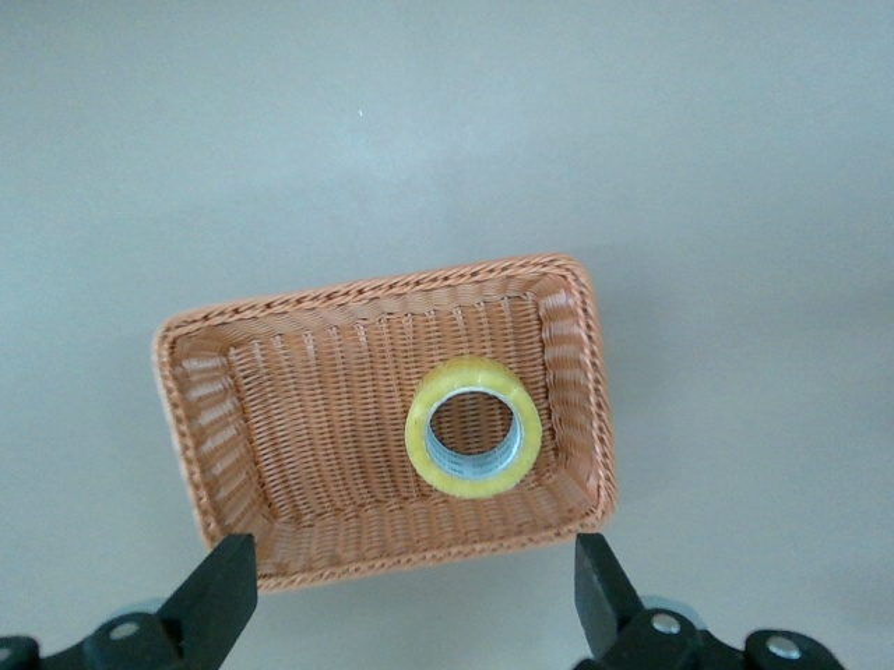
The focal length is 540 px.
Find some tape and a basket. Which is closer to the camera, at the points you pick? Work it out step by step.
Tape: at (474, 429), depth: about 49.3 cm
Basket: at (211, 420), depth: about 44.3 cm
Depths: 44.3 < 49.3
Closer: basket
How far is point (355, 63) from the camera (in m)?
0.44
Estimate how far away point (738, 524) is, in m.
0.53
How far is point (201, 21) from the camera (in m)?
0.42
